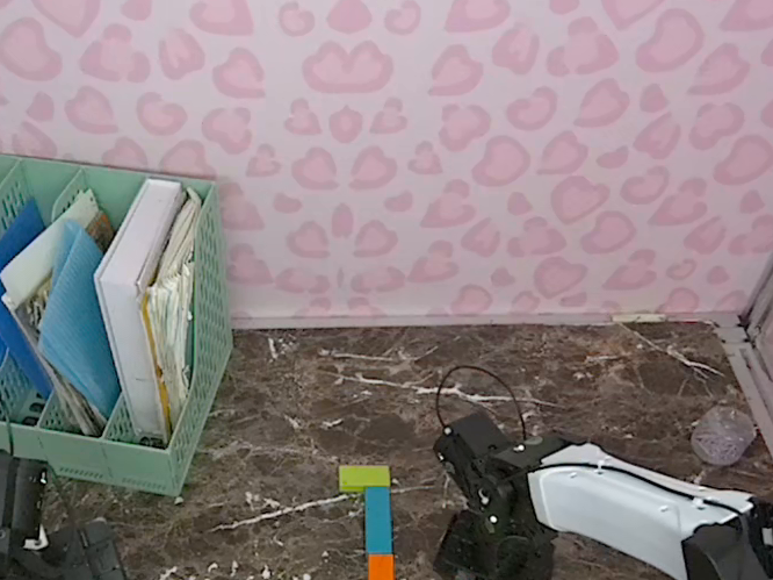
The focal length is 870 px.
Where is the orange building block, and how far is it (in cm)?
(381, 567), 97.8 cm
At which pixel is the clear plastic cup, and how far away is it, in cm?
(720, 437), 104.7 cm
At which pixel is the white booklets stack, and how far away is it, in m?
(143, 272), 0.907 m
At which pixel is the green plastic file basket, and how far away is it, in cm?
(57, 314), 91.8 cm
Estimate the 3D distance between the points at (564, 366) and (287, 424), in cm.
39.1
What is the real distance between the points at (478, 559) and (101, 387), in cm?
47.1
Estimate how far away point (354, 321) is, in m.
1.25
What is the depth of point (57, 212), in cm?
98.9
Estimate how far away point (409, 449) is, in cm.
110.0
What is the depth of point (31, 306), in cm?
93.3
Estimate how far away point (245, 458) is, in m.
1.09
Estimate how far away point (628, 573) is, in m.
0.98
